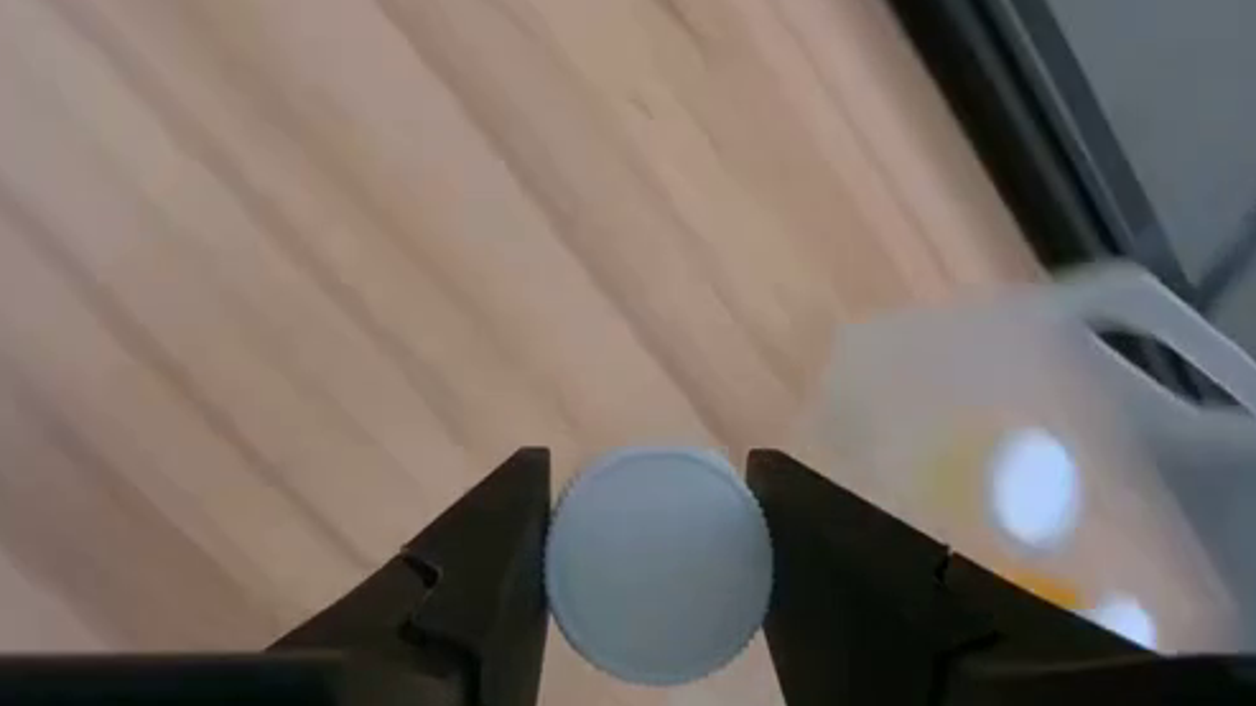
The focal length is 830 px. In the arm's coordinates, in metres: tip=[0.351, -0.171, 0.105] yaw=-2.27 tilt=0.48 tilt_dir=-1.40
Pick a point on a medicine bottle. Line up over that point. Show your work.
Medicine bottle: pixel (658, 564)
Spot straight below the gripper: (659, 479)
Error right in the image ~ -0.007 m
Error up in the image ~ -0.006 m
Image right, in the arm's axes = (cos(yaw), sin(yaw)) = (cos(-2.27), sin(-2.27)) = (-0.644, -0.765)
Image up, in the arm's axes = (-sin(yaw), cos(yaw)) = (0.765, -0.644)
Move = error right * image right + error up * image up = -0.007 * (-0.644, -0.765) + (-0.006) * (0.765, -0.644) = (0.000, 0.009) m
New position = tip + move = (0.351, -0.171) + (0.000, 0.009) = (0.351, -0.162) m
Distance to move = sqrt(0.000**2 + 0.009**2) = 0.009 m
Lined up before the move (within 0.02 m)? 0.009 < 0.02, so yes
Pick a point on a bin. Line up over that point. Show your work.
Bin: pixel (1096, 475)
Spot straight below the gripper: (659, 479)
Error right in the image ~ 0.230 m
Error up in the image ~ -0.030 m
Image right, in the arm's axes = (cos(yaw), sin(yaw)) = (cos(-2.27), sin(-2.27)) = (-0.644, -0.765)
Image up, in the arm's axes = (-sin(yaw), cos(yaw)) = (0.765, -0.644)
Move = error right * image right + error up * image up = 0.230 * (-0.644, -0.765) + (-0.030) * (0.765, -0.644) = (-0.171, -0.157) m
New position = tip + move = (0.351, -0.171) + (-0.171, -0.157) = (0.180, -0.328) m
Distance to move = sqrt((-0.171)**2 + (-0.157)**2) = 0.232 m
Lined up before the move (within 0.02 m)? 0.232 >= 0.02, so no
